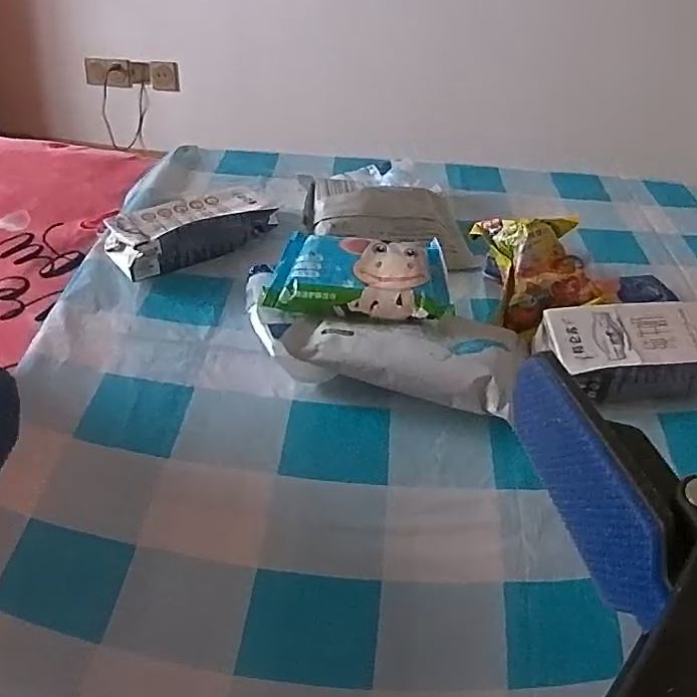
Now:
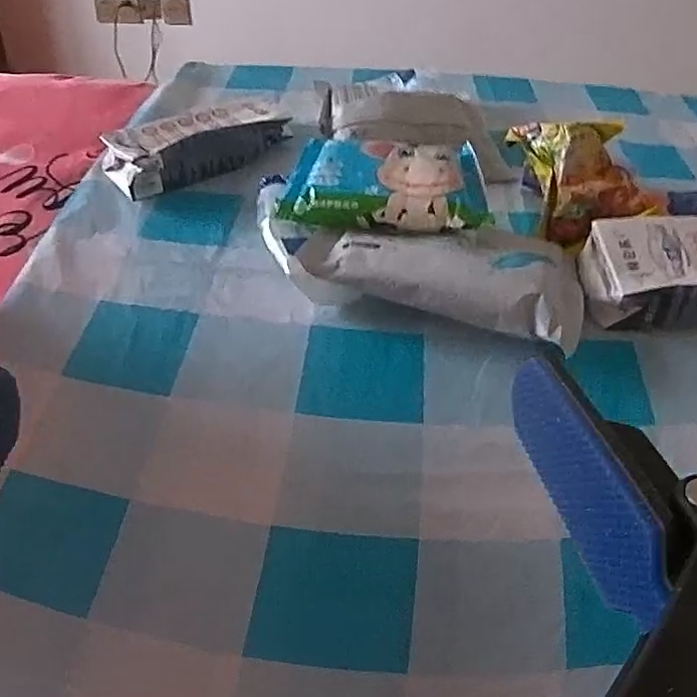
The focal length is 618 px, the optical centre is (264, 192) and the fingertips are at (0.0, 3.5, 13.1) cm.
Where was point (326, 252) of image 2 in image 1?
[307, 337]
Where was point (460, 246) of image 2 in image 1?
[424, 334]
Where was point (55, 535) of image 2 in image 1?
[69, 574]
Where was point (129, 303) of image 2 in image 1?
[131, 376]
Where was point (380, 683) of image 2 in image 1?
out of view
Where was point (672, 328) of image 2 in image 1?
[613, 402]
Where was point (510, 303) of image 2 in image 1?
[465, 385]
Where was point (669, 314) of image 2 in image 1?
[610, 391]
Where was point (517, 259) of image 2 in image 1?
[474, 345]
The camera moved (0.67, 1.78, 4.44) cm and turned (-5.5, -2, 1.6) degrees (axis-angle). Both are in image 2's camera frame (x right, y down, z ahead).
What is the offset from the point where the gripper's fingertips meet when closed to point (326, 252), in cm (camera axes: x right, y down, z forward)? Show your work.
In image 1: (307, 337)
Lens distortion: too large to triangulate
Depth ≈ 29.5 cm
Right of the camera = (x - centre x) * depth / focal length = (326 - 264) * 29.5 / 618 = 3.0 cm
Down from the camera = (y - centre y) * depth / focal length = (252 - 192) * 29.5 / 618 = 2.9 cm
From the fingertips = (right, down, depth) - fingertips = (3.0, 2.9, 29.5) - (0.0, 3.5, 13.1) = (3.0, -0.6, 16.4) cm
Between the fingers? no
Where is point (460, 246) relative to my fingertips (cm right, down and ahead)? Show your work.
In image 1: (424, 334)
Lens distortion: too large to triangulate
Depth ≈ 29.0 cm
Right of the camera ≈ 9.6 cm
Down from the camera ≈ 2.6 cm
From the fingertips = (right, down, depth) - fingertips = (9.6, 2.6, 29.0) - (0.0, 3.5, 13.1) = (9.6, -0.9, 15.9) cm
Between the fingers? no
